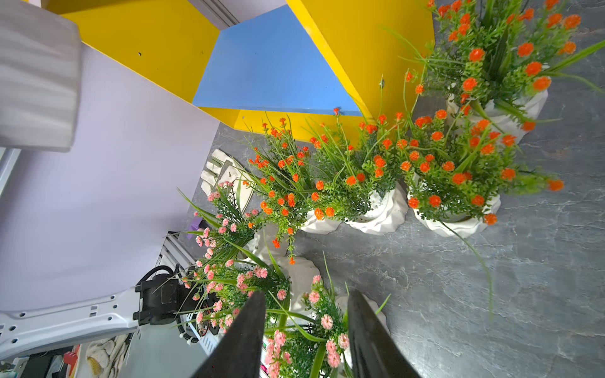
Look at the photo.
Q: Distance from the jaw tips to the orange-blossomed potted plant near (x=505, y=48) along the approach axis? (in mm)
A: 135 millimeters
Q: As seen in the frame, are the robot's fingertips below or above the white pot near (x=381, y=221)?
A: below
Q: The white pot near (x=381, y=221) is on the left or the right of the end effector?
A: right
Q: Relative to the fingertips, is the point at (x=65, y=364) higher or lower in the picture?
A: lower
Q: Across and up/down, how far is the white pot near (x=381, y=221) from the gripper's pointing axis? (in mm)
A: right by 95 millimeters, down by 70 millimeters
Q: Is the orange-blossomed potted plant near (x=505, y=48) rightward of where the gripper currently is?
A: yes
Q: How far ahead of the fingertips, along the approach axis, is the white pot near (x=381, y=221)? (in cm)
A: 15.6 centimeters
